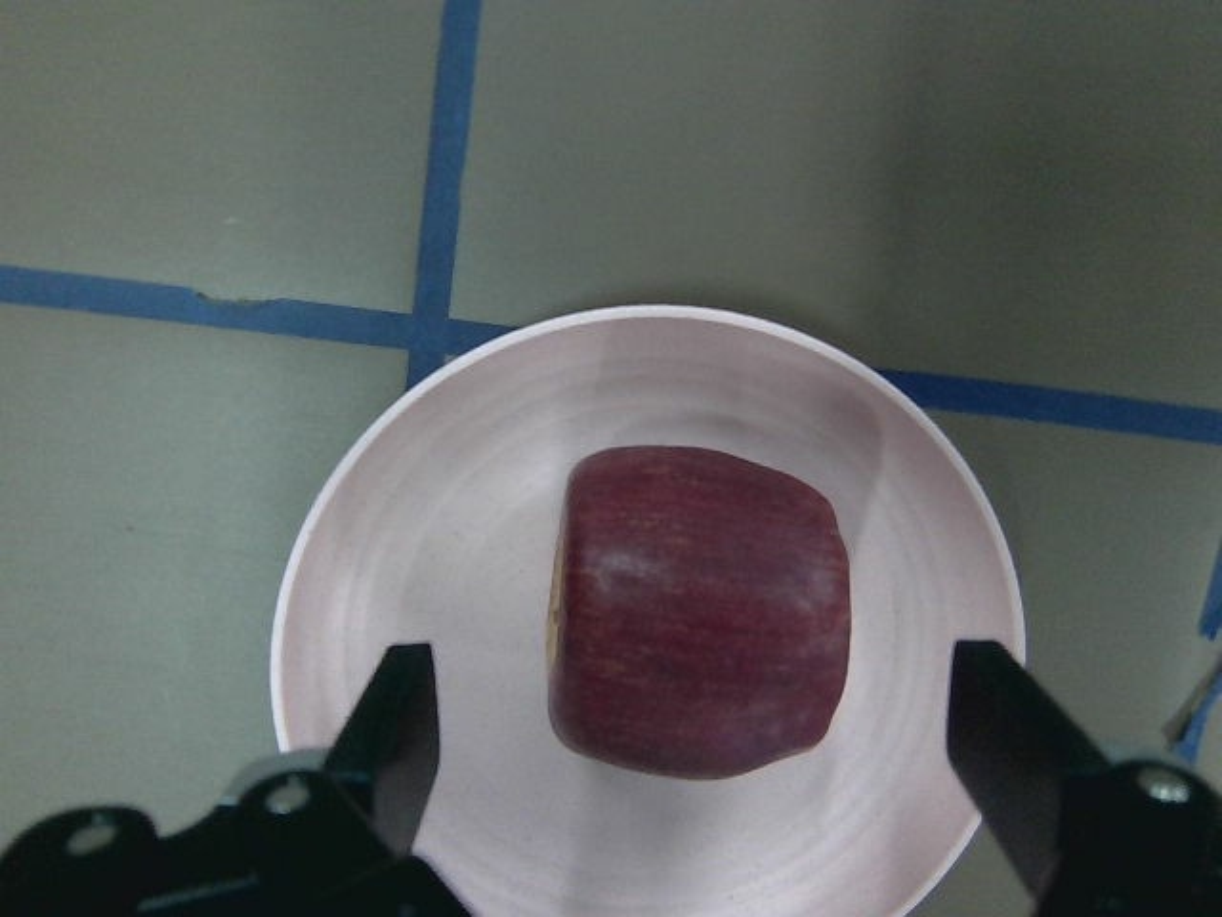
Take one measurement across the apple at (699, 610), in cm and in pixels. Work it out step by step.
Actual size ≈ 7.1 cm
Opposite edges: (690, 778), (709, 450)
Size in the image = √((709 − 690)² + (778 − 450)²) = 329 px
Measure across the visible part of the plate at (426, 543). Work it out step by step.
Actual size ≈ 18.9 cm
Opposite edges: (277, 611), (1020, 611)
Size in the image = 1020 − 277 = 743 px
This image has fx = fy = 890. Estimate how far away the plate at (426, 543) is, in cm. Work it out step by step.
Depth = focal length × actual size / size in the image = 890 × 18.9 / 743 = 22.6 cm
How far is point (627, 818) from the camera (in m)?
0.262
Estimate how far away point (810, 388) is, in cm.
22.5
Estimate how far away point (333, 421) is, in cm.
24.3
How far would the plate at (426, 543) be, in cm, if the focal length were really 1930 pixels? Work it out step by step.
Depth = focal length × actual size / size in the image = 1930 × 18.9 / 743 = 49.1 cm
